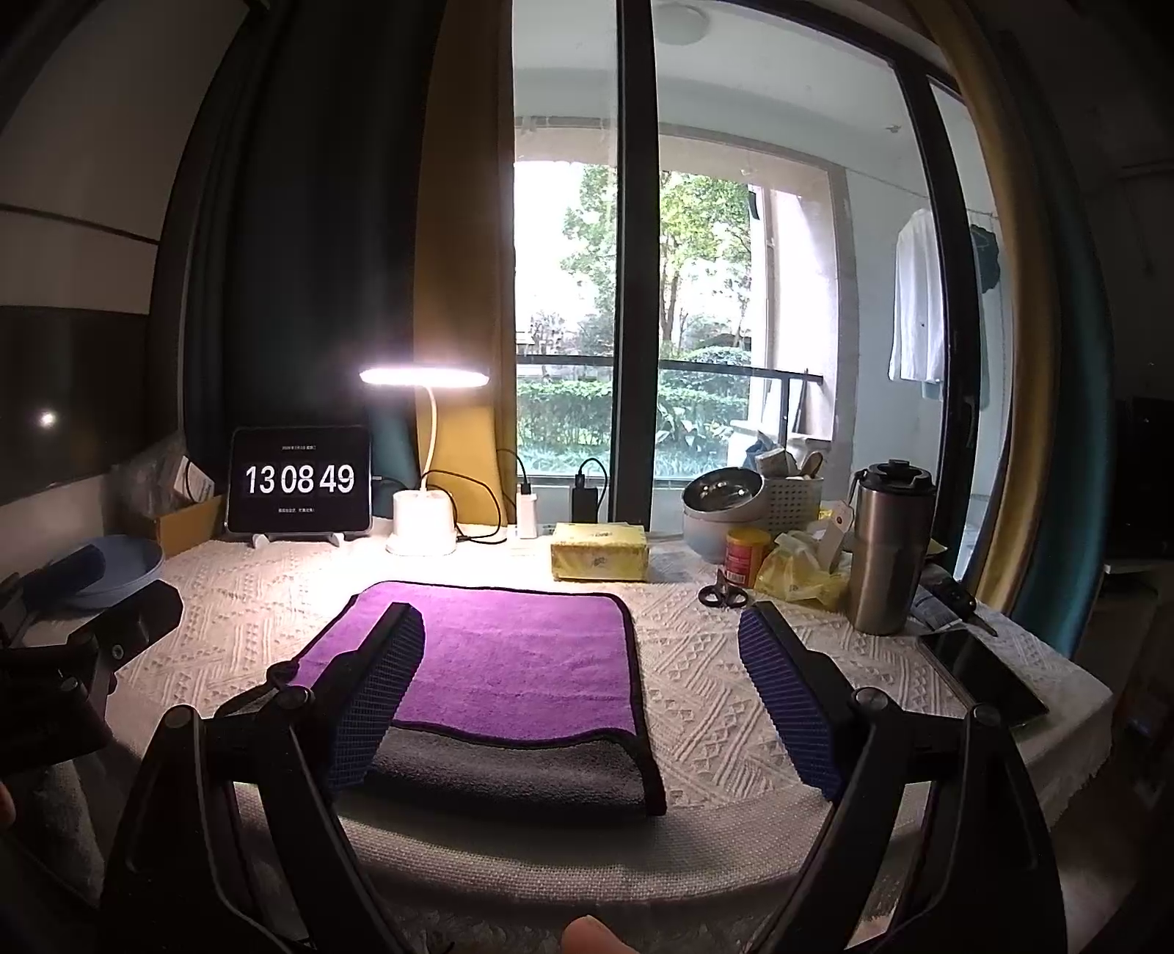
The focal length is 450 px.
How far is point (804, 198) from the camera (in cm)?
203.6
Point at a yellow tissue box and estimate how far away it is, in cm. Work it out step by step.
Pixel: (585, 551)
Edge pixels: (551, 550), (648, 553)
Size in pixels = sqrt((648 - 551)**2 + (553 - 550)**2) = 97 px
Real size ~ 11.8 cm
Depth = focal length * real size / size in pixels = 450 * 11.8 / 97 = 54.7 cm
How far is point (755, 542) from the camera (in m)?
0.515
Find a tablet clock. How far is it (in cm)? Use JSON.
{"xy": [295, 481], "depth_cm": 61.6}
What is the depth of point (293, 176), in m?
0.535
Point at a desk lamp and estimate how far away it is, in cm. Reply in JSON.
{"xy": [422, 514], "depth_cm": 64.6}
